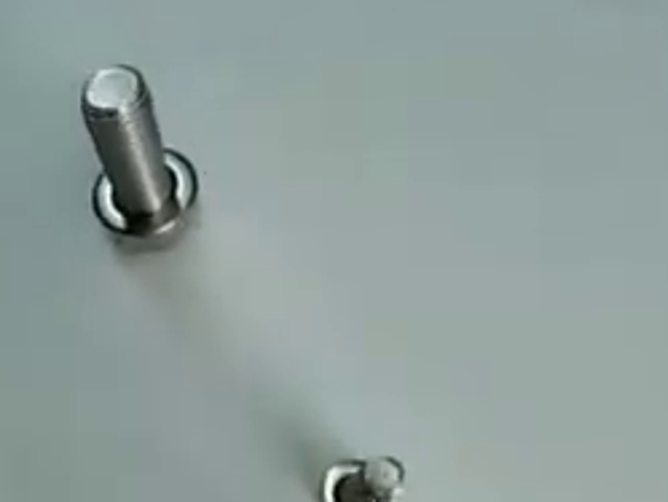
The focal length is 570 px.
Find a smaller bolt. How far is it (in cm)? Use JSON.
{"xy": [363, 489], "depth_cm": 16.7}
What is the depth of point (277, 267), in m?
0.200
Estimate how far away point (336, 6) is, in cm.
25.8
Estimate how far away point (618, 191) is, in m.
0.229
